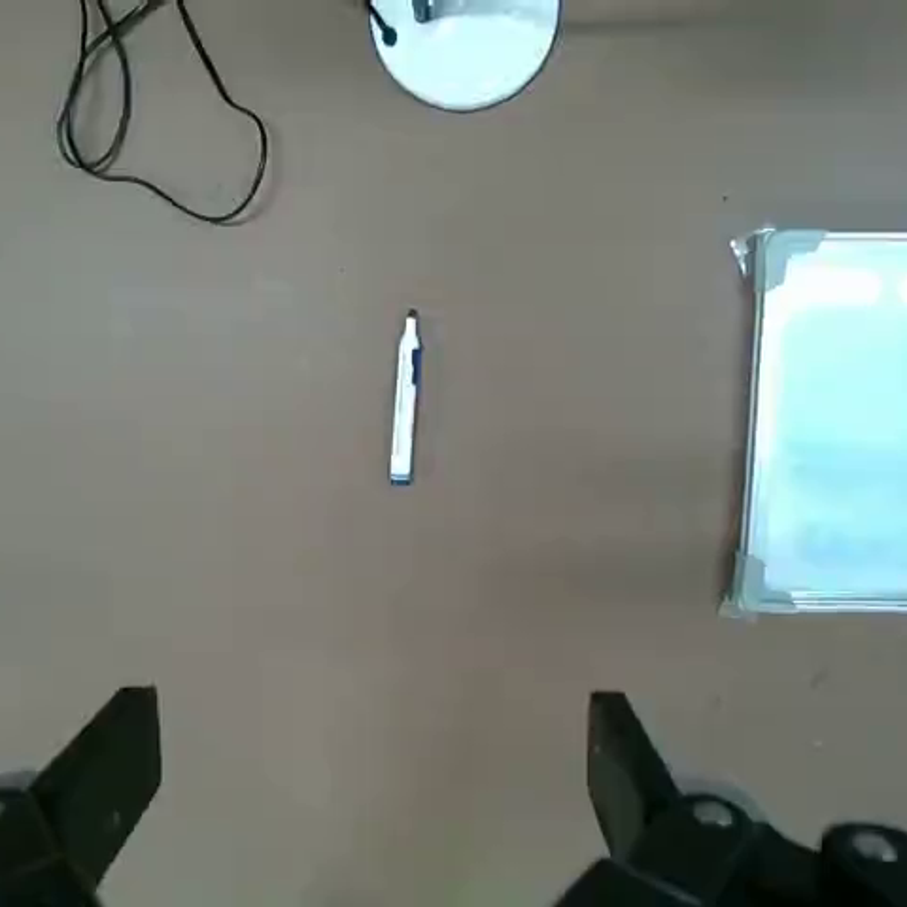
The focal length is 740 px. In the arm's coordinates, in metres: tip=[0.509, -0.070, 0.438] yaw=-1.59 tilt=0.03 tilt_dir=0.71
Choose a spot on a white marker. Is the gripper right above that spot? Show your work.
White marker: at (410, 348)
Spot straight below the gripper: (426, 470)
Error right in the picture ≈ -0.012 m
Error up in the picture ≈ 0.097 m
Picture right, in the arm's axes = (cos(yaw), sin(yaw)) = (cos(-1.59), sin(-1.59)) = (-0.019, -1.000)
Picture up, in the arm's axes = (-sin(yaw), cos(yaw)) = (1.000, -0.019)
Move = error right × picture right + error up × picture up = -0.012 × (-0.019, -1.000) + 0.097 × (1.000, -0.019) = (0.097, 0.010) m
Goal = tip + move = (0.509, -0.070) + (0.097, 0.010) = (0.606, -0.060) m
Length of the move = √(0.097² + 0.010²) = 0.098 m
Lined up (within 0.02 m)? 0.098 ≥ 0.02, so no
